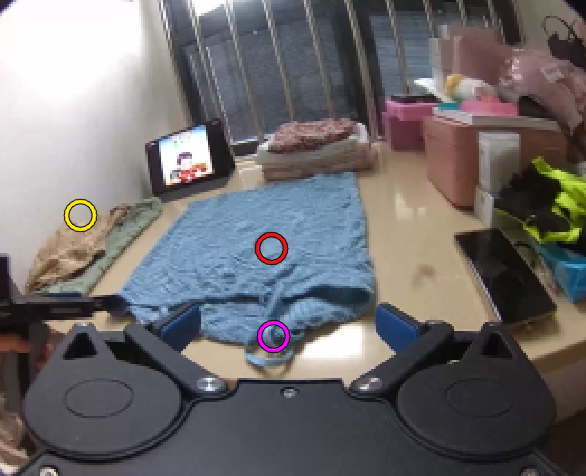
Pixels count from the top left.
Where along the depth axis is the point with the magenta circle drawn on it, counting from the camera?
about 9.1 inches
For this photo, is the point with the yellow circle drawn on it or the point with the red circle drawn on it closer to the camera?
the point with the red circle drawn on it
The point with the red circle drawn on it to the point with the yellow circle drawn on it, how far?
about 23.4 inches
